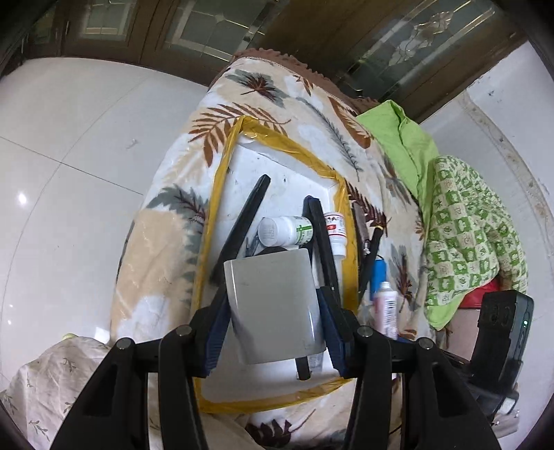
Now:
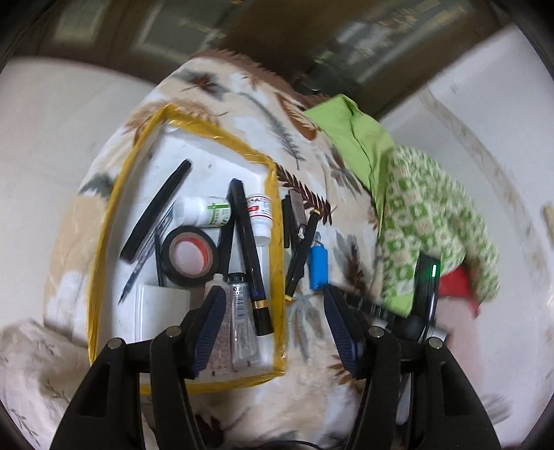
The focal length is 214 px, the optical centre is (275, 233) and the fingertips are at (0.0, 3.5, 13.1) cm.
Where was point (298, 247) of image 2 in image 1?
[363, 261]
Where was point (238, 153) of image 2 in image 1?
[310, 168]
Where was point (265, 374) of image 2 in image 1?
[338, 380]
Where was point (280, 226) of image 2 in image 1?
[354, 245]
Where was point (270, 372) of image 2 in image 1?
[339, 378]
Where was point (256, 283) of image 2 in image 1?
[337, 300]
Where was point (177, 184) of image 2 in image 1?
[258, 201]
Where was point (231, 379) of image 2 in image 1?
[315, 385]
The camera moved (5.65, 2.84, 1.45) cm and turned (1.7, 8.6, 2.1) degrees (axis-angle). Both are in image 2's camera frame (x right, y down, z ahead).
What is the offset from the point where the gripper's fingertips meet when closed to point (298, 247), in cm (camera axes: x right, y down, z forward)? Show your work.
Same point in image 1: (363, 261)
Lens distortion: too large to triangulate
Depth ≈ 30.4 cm
Right of the camera = (x - centre x) · depth / focal length = (298 - 275) · 30.4 / 214 = 3.3 cm
Down from the camera = (y - centre y) · depth / focal length = (247 - 233) · 30.4 / 214 = 2.0 cm
Offset = (right, down, depth) - fingertips = (3.3, 2.0, 30.4) - (0.0, 3.5, 13.1) = (3.3, -1.5, 17.3) cm
Would closing now pinch that exact spot? no
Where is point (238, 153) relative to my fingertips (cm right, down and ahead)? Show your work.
Same point in image 1: (310, 168)
Lens distortion: too large to triangulate
Depth ≈ 29.0 cm
Right of the camera ≈ -5.4 cm
Down from the camera ≈ -11.6 cm
Offset = (right, down, depth) - fingertips = (-5.4, -11.6, 29.0) - (0.0, 3.5, 13.1) = (-5.4, -15.1, 15.9) cm
Would closing now pinch that exact spot? no
